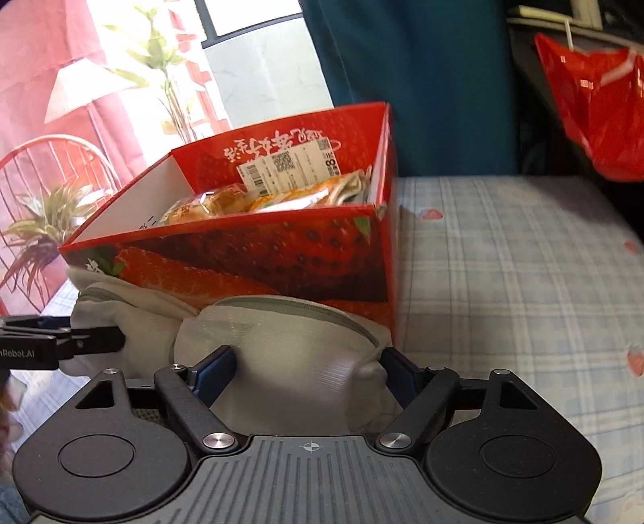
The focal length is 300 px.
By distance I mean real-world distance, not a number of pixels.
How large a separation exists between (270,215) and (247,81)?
1971mm

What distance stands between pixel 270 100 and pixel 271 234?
1.951 metres

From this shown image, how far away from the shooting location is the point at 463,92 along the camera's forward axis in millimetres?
310

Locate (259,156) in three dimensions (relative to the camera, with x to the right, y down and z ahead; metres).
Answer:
(-0.061, -0.158, 0.353)

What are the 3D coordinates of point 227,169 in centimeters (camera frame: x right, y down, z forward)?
(-10.8, -15.2, 37.7)

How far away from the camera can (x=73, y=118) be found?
1.446ft

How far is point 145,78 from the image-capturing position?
598 mm

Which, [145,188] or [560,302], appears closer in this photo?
[560,302]

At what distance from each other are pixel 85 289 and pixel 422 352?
27.7cm

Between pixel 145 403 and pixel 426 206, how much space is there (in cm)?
35.9

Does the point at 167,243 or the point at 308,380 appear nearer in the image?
the point at 308,380

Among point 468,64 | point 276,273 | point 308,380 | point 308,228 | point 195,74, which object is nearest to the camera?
point 308,380

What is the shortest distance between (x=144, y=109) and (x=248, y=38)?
4.351 feet

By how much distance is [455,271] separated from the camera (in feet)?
0.835

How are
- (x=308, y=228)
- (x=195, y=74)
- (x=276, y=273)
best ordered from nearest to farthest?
1. (x=308, y=228)
2. (x=276, y=273)
3. (x=195, y=74)

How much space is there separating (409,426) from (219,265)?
14.0 cm

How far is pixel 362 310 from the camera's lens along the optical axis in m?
0.169

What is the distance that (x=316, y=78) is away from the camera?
1.603 meters

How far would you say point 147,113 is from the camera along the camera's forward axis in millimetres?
636

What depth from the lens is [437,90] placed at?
1.075 ft

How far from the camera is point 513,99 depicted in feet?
0.917

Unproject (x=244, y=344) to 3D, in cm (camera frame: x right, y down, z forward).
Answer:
(-2.8, 2.7, 13.0)
